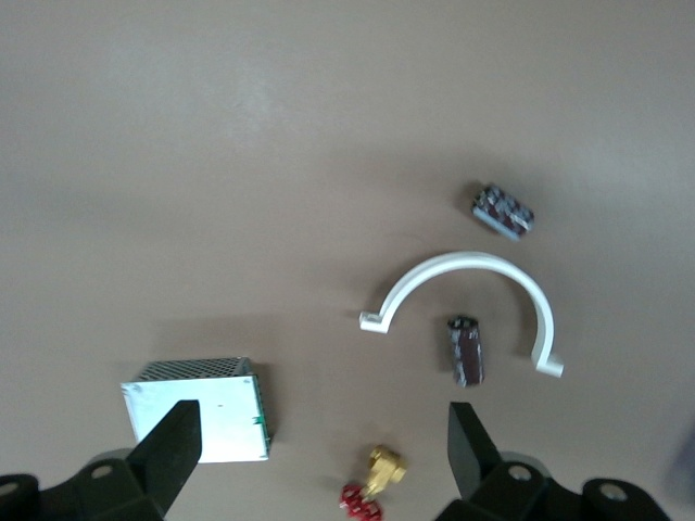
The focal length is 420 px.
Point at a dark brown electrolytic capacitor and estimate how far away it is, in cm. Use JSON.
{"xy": [464, 333], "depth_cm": 39.0}
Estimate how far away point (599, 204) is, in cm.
37.6
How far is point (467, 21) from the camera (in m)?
0.34
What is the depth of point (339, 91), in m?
0.36
